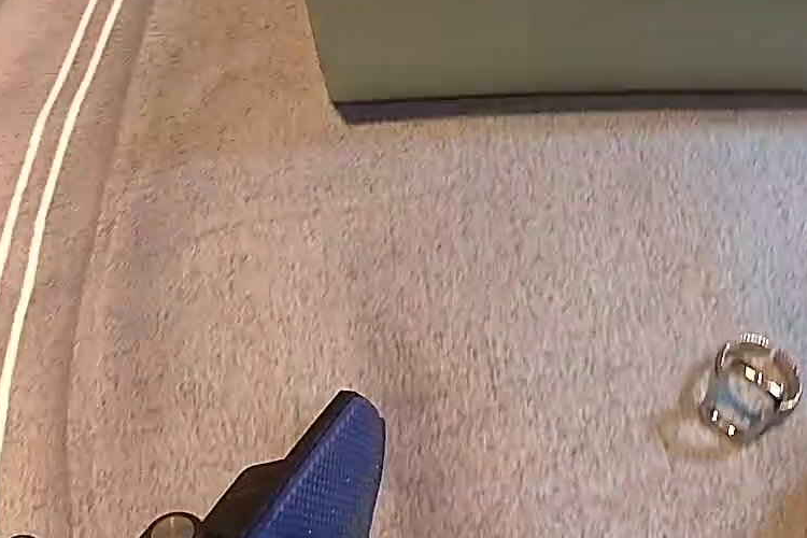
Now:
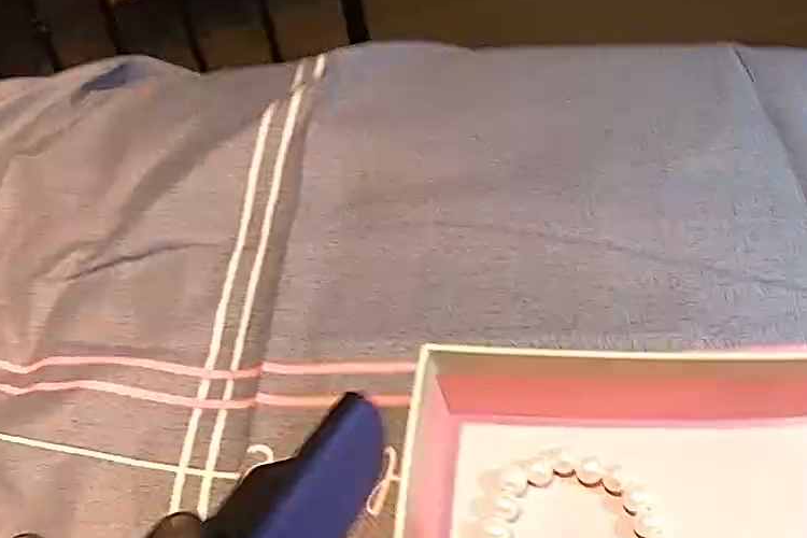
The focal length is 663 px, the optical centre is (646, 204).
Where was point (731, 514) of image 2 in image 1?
out of view
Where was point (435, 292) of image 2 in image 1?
out of view
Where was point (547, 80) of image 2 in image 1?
out of view
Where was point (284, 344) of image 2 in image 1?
out of view
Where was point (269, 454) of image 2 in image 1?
out of view
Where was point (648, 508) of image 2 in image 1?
out of view
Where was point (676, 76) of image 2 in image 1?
out of view
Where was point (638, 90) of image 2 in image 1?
out of view
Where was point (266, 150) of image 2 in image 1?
out of view
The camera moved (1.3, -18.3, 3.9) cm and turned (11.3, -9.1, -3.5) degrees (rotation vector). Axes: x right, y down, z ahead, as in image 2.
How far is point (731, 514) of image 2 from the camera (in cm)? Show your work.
Match in image 1: out of view, so can't triangulate
Depth ≈ 20.7 cm
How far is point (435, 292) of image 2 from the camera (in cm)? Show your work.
Match in image 1: out of view, so can't triangulate
Depth ≈ 25.8 cm
